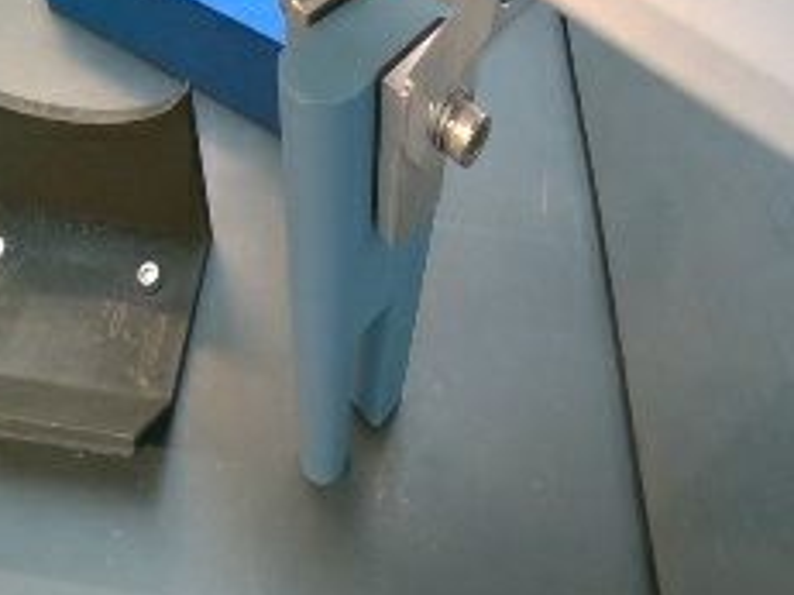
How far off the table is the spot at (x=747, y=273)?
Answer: approximately 5.0 centimetres
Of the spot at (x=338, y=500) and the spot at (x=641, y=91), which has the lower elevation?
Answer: the spot at (x=338, y=500)
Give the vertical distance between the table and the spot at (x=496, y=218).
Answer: approximately 0.0 centimetres
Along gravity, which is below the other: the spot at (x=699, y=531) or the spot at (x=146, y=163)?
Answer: the spot at (x=699, y=531)
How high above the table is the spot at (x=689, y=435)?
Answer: approximately 2.3 centimetres
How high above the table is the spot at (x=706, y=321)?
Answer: approximately 3.5 centimetres
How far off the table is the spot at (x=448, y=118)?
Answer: approximately 14.4 centimetres
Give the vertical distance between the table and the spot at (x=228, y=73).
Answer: approximately 2.0 centimetres
